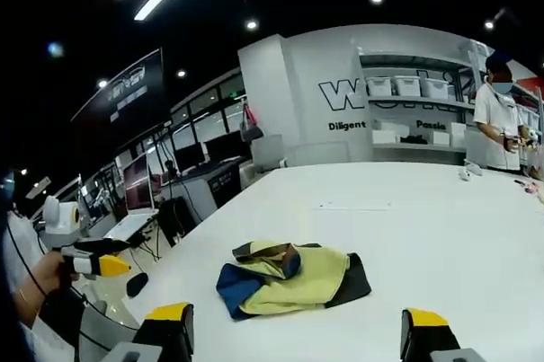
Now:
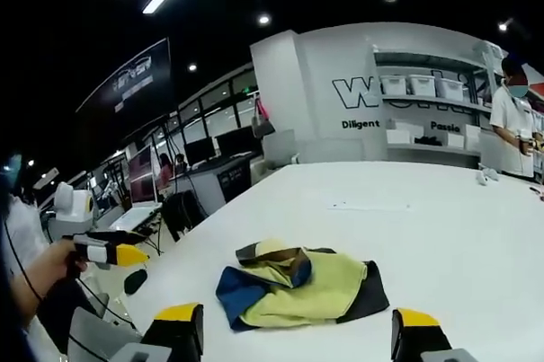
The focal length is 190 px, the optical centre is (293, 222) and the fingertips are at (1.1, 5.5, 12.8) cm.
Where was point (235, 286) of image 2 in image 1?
[233, 281]
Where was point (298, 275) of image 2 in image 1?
[289, 267]
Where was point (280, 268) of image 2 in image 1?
[274, 262]
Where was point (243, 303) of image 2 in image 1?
[241, 295]
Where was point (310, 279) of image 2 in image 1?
[300, 271]
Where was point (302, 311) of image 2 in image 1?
[294, 298]
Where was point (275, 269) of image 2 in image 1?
[269, 263]
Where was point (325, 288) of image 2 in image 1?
[313, 278]
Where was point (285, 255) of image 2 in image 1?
[277, 250]
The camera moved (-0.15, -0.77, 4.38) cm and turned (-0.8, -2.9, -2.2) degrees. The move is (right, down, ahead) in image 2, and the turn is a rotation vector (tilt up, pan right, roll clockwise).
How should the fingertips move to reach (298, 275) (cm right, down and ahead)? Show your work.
Match in image 1: (289, 267)
Lens distortion: small
With the camera's turn undone = (289, 267) rotated by (0.8, 2.9, 2.2) degrees = (297, 264)
Shift in y = 264 - 275 = -11 px
Pixels from centre = 264 - 222 = 42 px
Depth = (focal length * move down - pixels from centre * move ahead) / shift = (190 * (-0.77) - 42 * 4.38) / (-11) = (-146.3 - 183.96) / (-11) = -330.26 / (-11) = 30.0 cm
Right of the camera ~ 0.8 cm
Down from the camera ~ 8.6 cm
Offset = (right, down, depth) - fingertips = (0.8, 8.6, 30.0) - (1.1, 5.5, 12.8) = (-0.3, 3.1, 17.2) cm
Between the fingers? no
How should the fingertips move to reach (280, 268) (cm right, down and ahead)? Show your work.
Match in image 1: (274, 262)
Lens distortion: small
With the camera's turn undone = (274, 262) rotated by (0.8, 2.9, 2.2) degrees = (282, 259)
Shift in y = 259 - 268 = -9 px, too small to triangulate
Depth by eye ~ 32.0 cm
Right of the camera ~ -2.1 cm
Down from the camera ~ 7.9 cm
Offset = (right, down, depth) - fingertips = (-2.1, 7.9, 32.0) - (1.1, 5.5, 12.8) = (-3.2, 2.4, 19.2) cm
Between the fingers? no
